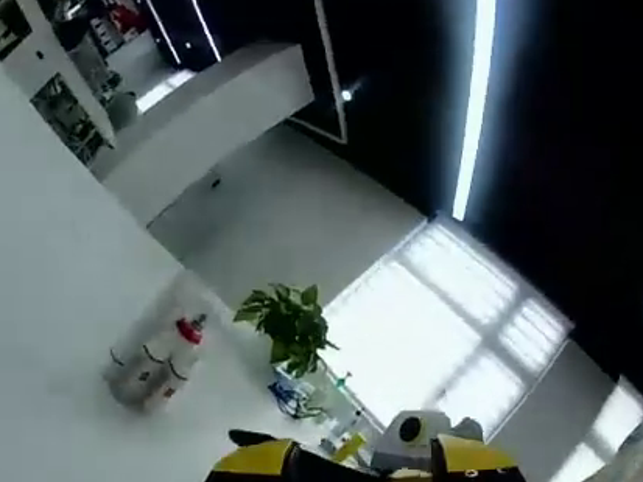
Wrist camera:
depth from camera for point (139,164)
Reply in plain English.
=> It's about 8.0 ft away.
Please report the distance between the lens and point (296,178). Reply in plain English.
=> Around 11.6 ft.
At what distance from the camera does point (374,406) appear? Reply in plain English.
=> Estimated at 7.6 ft.
Estimate the distance that separates point (296,178) and point (231,447). Reply in plain English.
=> Around 10.6 ft.
Is the distance from the camera to point (231,447) greater than the distance to point (95,209)?
=> no
